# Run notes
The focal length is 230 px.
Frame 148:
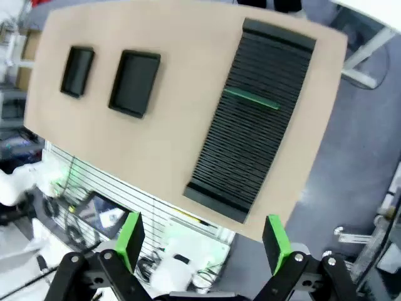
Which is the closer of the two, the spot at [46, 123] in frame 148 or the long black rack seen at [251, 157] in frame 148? The long black rack seen at [251, 157] in frame 148.
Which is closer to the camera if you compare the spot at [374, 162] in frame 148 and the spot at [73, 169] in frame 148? The spot at [73, 169] in frame 148.
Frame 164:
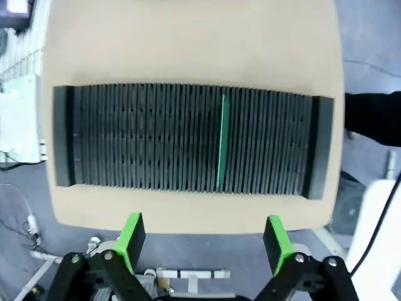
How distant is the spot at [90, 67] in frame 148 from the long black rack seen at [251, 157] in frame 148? 61.6 cm.
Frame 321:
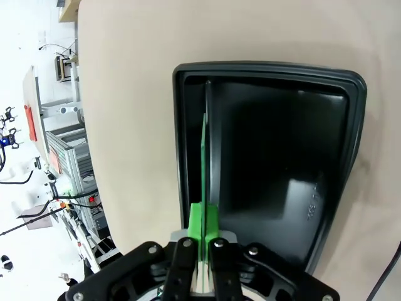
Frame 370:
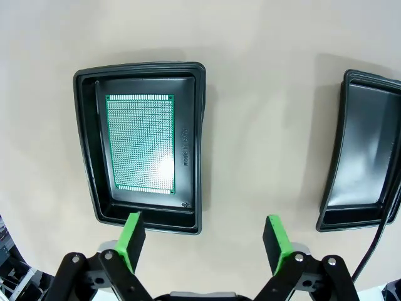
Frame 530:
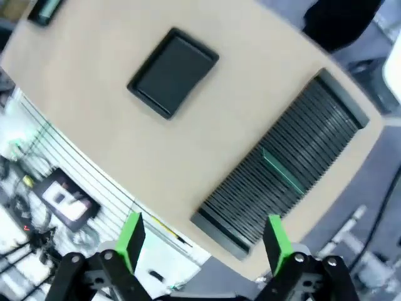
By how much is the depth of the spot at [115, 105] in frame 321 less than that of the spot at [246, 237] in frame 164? 109.5 cm.
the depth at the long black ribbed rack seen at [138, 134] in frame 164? 35.8 cm.
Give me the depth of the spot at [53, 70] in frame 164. 35.6 cm.
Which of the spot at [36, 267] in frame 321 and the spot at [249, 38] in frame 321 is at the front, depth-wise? The spot at [249, 38] in frame 321.
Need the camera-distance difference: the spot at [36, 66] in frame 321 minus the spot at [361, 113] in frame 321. 198.3 cm.
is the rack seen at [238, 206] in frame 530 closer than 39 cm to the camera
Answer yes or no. No.
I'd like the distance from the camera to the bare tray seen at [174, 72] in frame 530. 51.7 cm.
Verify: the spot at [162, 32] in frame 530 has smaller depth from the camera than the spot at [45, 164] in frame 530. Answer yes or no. Yes.
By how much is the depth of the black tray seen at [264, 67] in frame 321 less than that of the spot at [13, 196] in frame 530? 63.6 cm.
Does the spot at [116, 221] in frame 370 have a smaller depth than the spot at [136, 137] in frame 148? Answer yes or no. Yes.
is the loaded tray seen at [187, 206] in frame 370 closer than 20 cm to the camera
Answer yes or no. No.
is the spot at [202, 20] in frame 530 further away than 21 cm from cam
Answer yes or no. Yes.
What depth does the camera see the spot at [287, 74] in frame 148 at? 47.6 cm.
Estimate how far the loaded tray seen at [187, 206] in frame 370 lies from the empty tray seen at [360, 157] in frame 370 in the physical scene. 23.1 cm.
